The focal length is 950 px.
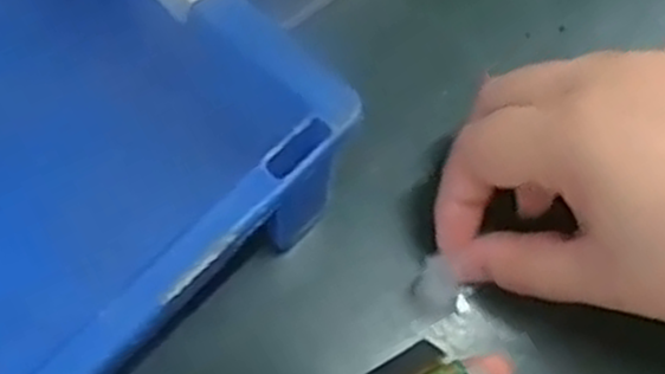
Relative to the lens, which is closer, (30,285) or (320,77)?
(320,77)

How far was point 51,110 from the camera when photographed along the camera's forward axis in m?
0.377

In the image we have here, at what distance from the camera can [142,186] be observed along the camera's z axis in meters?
0.383

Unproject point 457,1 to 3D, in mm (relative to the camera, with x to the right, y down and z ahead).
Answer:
(48, -71, 366)

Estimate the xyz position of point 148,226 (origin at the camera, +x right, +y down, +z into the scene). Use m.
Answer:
(-0.075, 0.016, 0.384)

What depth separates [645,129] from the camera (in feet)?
0.870

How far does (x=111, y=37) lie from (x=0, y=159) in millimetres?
67

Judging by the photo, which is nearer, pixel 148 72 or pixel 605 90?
pixel 605 90

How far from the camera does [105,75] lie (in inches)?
14.79

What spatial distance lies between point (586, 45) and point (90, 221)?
20.7 centimetres

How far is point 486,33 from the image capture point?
0.365 m

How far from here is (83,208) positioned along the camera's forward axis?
38.2 centimetres

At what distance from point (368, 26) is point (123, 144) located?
111 millimetres

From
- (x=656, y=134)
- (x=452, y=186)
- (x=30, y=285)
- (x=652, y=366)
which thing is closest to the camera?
(x=656, y=134)

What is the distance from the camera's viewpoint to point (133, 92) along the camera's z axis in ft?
1.238

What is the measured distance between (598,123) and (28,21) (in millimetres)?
224

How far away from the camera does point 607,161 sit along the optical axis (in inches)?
10.68

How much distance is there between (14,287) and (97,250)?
0.036 metres

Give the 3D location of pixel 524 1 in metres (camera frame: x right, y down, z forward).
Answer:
(0.075, -0.072, 0.373)

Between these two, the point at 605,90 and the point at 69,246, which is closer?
the point at 605,90

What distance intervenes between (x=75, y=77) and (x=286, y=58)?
0.417 feet

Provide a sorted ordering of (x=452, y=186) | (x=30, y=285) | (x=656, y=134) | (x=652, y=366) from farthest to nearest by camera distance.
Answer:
1. (x=30, y=285)
2. (x=652, y=366)
3. (x=452, y=186)
4. (x=656, y=134)

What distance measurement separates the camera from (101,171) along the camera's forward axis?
38.1 centimetres
